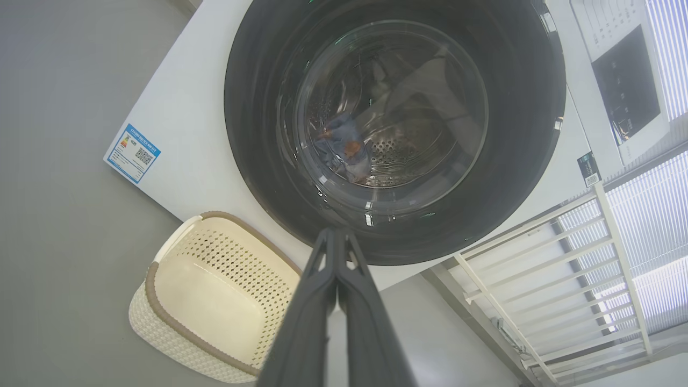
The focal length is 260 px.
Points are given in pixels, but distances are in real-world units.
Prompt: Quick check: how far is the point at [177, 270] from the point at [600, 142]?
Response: ~78.4 centimetres

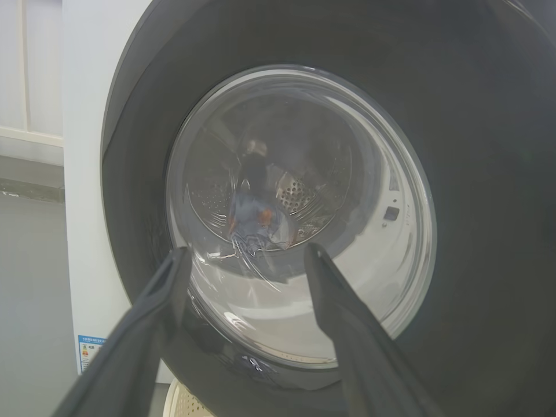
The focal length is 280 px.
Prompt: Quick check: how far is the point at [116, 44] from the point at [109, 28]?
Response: ~1.7 centimetres

